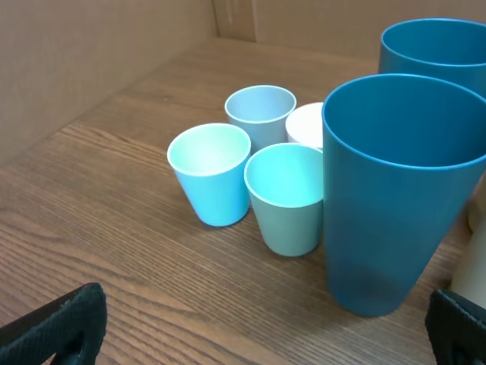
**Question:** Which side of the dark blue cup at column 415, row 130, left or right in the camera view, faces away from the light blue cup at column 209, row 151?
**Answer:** right

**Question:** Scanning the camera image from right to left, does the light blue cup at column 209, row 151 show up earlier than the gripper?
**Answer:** no

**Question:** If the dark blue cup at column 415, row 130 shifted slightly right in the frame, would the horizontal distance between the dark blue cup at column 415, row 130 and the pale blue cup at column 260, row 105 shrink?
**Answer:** no

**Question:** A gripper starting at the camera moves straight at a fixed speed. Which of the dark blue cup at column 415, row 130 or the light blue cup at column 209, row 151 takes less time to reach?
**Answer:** the dark blue cup

